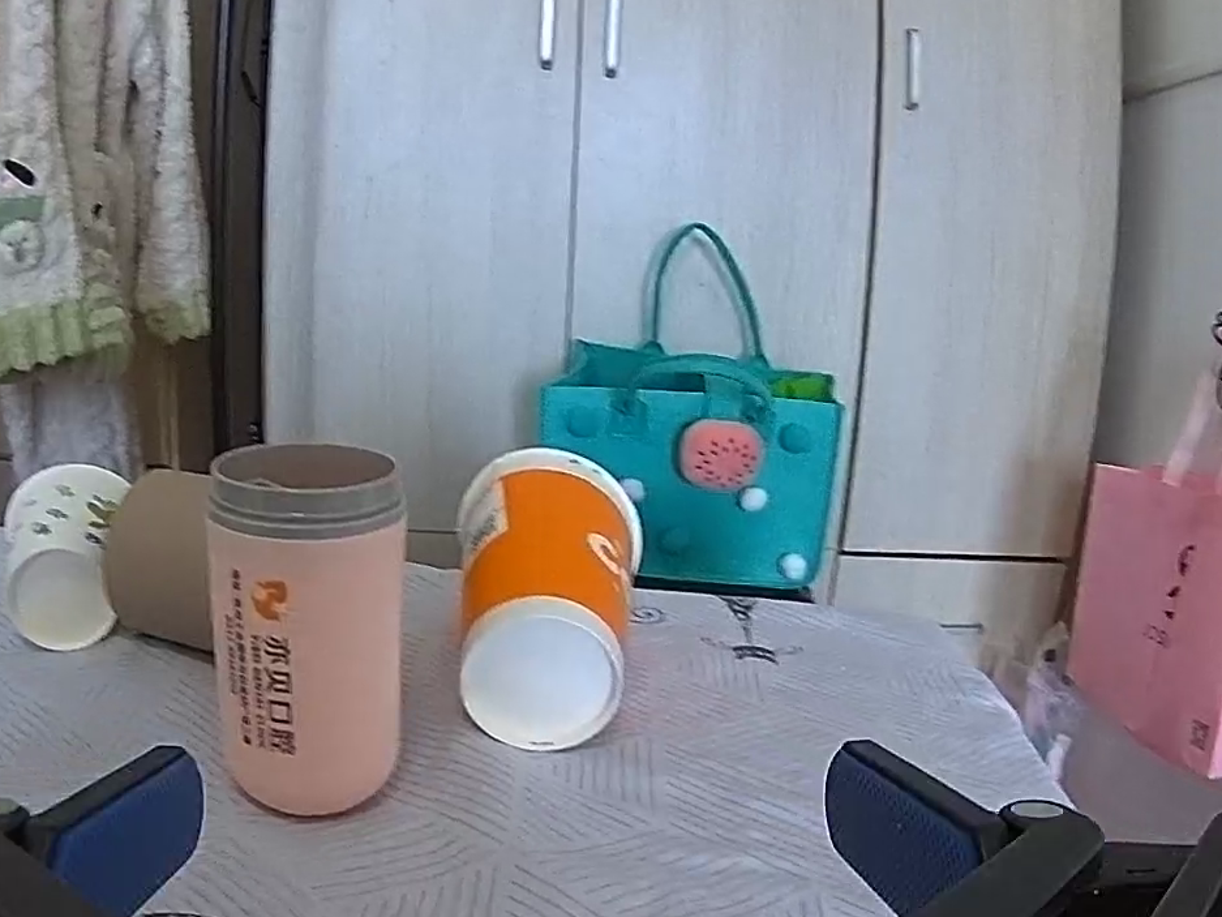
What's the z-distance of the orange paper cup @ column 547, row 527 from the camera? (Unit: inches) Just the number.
15.3

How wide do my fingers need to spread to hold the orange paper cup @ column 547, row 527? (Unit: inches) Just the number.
2.5

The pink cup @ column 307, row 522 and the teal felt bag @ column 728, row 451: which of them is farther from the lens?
teal felt bag

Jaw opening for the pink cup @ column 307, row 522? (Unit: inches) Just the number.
2.2

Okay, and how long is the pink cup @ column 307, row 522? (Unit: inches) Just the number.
4.6

